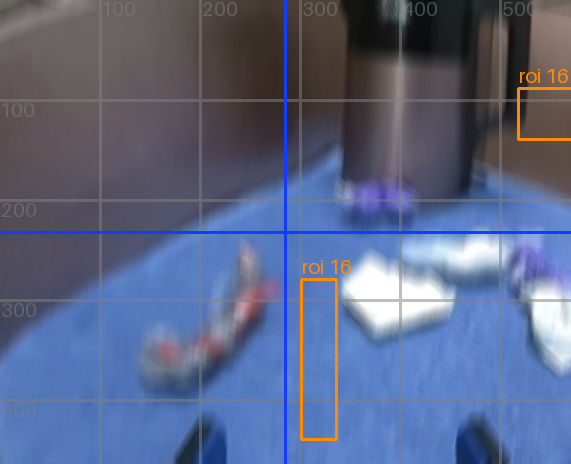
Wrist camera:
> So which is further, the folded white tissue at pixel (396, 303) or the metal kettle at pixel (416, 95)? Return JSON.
{"answer": "metal kettle"}
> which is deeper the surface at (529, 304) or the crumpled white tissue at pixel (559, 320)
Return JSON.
{"answer": "surface at (529, 304)"}
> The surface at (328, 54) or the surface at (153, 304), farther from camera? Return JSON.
{"answer": "surface at (328, 54)"}
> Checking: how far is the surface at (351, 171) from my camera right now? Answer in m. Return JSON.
{"answer_m": 0.458}
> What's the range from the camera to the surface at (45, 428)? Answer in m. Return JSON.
{"answer_m": 0.239}
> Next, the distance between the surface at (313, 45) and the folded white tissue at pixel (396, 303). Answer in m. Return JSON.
{"answer_m": 0.366}
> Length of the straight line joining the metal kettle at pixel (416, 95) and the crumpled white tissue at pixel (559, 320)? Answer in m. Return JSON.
{"answer_m": 0.246}
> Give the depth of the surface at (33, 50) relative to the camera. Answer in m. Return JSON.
{"answer_m": 0.277}
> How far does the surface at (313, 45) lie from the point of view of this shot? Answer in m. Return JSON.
{"answer_m": 0.504}
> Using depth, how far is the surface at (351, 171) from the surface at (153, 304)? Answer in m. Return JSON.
{"answer_m": 0.252}
